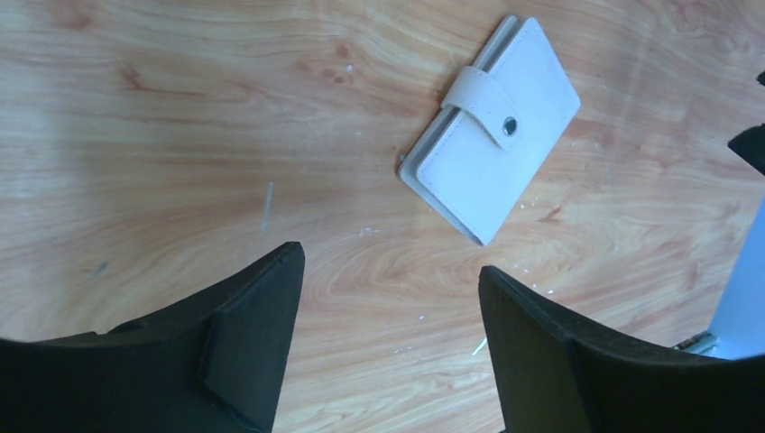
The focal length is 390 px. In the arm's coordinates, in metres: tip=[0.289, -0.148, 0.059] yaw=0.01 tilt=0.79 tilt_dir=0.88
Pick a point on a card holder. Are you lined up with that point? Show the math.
Card holder: at (471, 164)
Spot straight below the gripper: (332, 232)
Error right in the picture ≈ 0.069 m
Error up in the picture ≈ 0.031 m
Picture right, in the arm's axes = (cos(yaw), sin(yaw)) = (cos(0.01), sin(0.01)) = (1.000, 0.010)
Picture up, in the arm's axes = (-sin(yaw), cos(yaw)) = (-0.010, 1.000)
Move = error right * picture right + error up * picture up = 0.069 * (1.000, 0.010) + 0.031 * (-0.010, 1.000) = (0.069, 0.032) m
Target = tip + move = (0.289, -0.148) + (0.069, 0.032) = (0.358, -0.116) m
Distance to move = sqrt(0.069^2 + 0.032^2) = 0.076 m
Lined up (within 0.02 m)? 0.076 >= 0.02, so no
